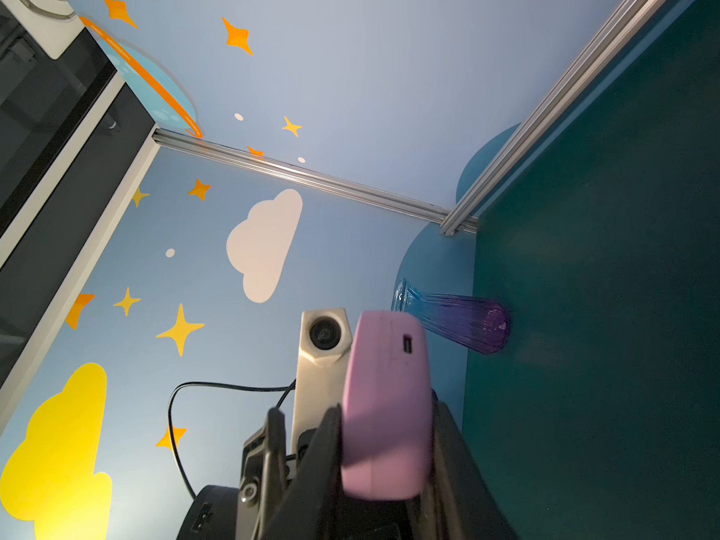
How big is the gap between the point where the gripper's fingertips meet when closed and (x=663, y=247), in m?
0.40

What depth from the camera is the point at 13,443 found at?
664 millimetres

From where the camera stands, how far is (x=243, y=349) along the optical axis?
2.462ft

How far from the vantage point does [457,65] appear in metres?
0.49

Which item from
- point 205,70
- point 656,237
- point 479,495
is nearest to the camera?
point 479,495

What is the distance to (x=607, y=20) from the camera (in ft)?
1.19

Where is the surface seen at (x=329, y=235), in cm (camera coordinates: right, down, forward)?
(-8.4, -9.2, 84.2)

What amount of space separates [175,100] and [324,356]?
0.79m

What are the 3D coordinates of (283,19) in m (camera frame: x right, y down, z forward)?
(-0.128, -0.390, 0.489)

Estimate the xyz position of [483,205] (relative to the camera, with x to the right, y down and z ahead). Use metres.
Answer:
(0.342, -0.167, 0.813)

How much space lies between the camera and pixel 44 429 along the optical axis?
0.68 meters

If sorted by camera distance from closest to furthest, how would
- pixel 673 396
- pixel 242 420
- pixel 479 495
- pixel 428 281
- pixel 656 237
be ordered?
pixel 479 495, pixel 673 396, pixel 656 237, pixel 242 420, pixel 428 281

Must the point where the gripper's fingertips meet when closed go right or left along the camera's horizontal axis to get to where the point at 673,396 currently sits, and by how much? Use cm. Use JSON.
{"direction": "right", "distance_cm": 29.6}

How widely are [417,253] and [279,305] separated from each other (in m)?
0.39

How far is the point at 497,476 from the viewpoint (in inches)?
20.90

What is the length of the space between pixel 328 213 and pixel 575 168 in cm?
58.5

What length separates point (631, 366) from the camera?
33.0cm

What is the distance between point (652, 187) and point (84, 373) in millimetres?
1062

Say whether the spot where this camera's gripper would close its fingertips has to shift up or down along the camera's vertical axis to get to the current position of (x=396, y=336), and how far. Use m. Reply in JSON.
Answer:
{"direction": "up", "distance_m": 0.025}

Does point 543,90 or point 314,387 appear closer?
point 314,387

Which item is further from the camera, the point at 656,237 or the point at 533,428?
the point at 533,428

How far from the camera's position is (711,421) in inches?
9.95

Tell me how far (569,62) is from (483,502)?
598 millimetres

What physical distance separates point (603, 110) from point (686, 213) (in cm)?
23.2

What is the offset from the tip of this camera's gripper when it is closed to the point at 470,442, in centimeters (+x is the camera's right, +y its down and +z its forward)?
(22.6, 28.7, 54.3)

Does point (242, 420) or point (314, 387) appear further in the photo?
point (242, 420)

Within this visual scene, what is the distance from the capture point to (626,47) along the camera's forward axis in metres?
0.36
